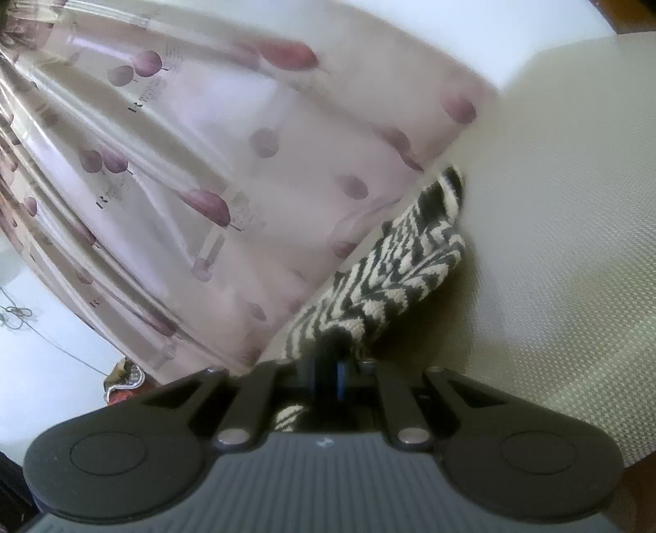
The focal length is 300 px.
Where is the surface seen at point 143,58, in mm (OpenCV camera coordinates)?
(-518, -619, 616)

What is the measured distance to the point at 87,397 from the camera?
1.284 metres

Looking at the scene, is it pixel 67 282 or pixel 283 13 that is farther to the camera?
pixel 67 282

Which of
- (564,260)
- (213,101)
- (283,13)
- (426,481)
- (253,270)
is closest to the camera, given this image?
(426,481)

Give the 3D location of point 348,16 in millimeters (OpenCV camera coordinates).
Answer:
(52, -511, 455)

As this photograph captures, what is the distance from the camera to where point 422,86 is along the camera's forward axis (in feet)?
1.663

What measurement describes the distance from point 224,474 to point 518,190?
309mm

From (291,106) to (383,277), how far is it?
18.05 inches

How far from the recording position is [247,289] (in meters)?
0.928

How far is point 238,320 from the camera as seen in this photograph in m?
0.988

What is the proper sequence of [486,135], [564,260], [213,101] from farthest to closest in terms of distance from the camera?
[213,101] > [486,135] > [564,260]

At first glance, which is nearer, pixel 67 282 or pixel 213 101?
pixel 213 101

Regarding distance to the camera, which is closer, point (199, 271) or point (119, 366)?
point (199, 271)

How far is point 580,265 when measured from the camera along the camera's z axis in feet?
0.444

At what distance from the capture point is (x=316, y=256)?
2.559 ft

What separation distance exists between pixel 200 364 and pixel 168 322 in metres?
0.302

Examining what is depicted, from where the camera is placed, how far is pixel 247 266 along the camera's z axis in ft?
2.870

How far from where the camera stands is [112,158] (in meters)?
0.763

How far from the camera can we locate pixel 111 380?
1.163 meters

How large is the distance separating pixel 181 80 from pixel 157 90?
93 millimetres

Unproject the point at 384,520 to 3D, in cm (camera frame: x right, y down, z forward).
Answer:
(0.9, 3.7, 3.4)

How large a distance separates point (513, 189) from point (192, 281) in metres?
0.928

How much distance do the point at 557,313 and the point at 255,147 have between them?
686mm
